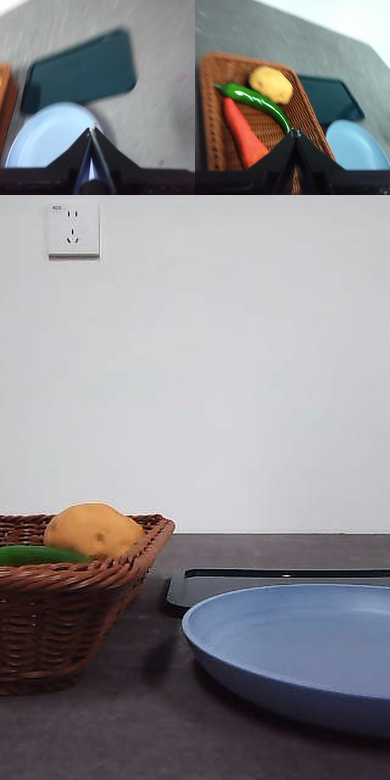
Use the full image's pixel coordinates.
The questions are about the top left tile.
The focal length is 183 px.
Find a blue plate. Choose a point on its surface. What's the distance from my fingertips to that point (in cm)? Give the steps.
Where the fingertips would meet: at (93, 140), depth ≈ 12.3 cm
Blue plate: at (48, 138), depth ≈ 35.3 cm
Forward = object depth − fingertip depth = 35.3 − 12.3 = 23.0 cm
Right of the fingertips ≈ -8.4 cm
Down from the fingertips ≈ 5.1 cm
Distance = √(forward² + right² + down²) = √(23.0² + (-8.4)² + 5.1²) = 25.0 cm
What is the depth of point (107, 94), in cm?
32.9
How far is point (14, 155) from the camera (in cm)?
34.4
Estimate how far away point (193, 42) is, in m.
0.30
